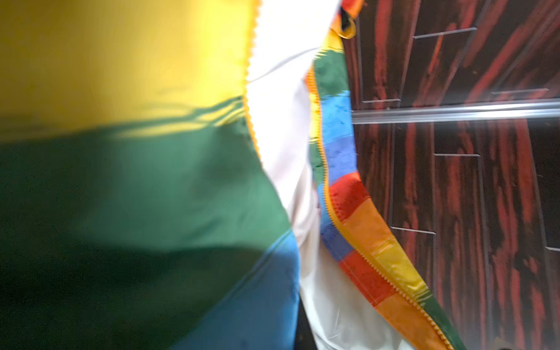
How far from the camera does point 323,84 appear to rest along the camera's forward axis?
27.2 cm

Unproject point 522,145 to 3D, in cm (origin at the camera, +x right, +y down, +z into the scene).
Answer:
(67.1, -7.7, 58.1)

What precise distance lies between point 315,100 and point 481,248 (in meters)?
0.62

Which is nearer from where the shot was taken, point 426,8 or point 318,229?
point 318,229

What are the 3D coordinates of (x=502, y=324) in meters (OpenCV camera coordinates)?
(0.527, 0.333, 0.490)

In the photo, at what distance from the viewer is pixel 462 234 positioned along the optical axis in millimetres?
568

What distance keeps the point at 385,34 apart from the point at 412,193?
419 millimetres

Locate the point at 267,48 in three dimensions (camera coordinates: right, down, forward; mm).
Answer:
(-4, -38, 70)

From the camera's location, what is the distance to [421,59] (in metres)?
0.52

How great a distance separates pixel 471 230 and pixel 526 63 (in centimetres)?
38.9

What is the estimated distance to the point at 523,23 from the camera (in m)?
0.41

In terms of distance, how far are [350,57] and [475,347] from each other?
732mm

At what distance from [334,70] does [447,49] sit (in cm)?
38.8

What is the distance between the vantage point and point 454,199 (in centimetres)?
59.9

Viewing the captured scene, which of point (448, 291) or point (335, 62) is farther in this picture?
point (448, 291)

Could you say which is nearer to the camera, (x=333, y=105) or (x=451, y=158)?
(x=333, y=105)

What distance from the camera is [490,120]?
62.8cm

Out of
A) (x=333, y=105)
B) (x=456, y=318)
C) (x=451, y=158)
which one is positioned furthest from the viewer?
(x=451, y=158)

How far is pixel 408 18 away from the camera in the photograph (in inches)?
17.13

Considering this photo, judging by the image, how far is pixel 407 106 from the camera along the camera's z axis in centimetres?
69.5

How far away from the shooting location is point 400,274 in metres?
0.21

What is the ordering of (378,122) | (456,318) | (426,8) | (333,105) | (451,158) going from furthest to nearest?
(378,122)
(451,158)
(456,318)
(426,8)
(333,105)

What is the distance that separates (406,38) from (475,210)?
1.515 ft
